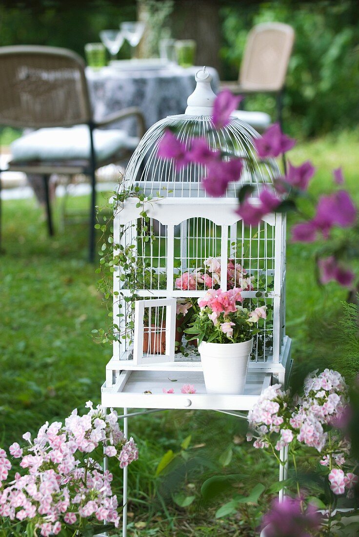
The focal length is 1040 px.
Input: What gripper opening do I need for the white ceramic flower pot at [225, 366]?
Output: 9.6 cm
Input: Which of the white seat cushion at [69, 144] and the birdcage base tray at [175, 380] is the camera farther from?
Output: the white seat cushion
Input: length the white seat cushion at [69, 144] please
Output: 52.7 cm
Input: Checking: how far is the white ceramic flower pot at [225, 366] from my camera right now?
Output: 195.8 cm
